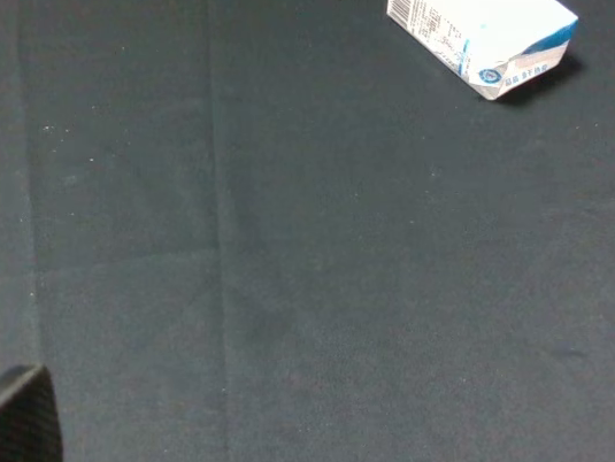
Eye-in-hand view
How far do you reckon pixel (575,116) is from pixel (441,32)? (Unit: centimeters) 10.2 cm
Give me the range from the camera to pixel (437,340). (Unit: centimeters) 37.3 cm
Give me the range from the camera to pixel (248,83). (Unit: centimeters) 47.3 cm
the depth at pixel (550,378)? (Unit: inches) 14.3 in
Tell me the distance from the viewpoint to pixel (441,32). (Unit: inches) 18.1 in
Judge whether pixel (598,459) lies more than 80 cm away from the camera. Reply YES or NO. NO
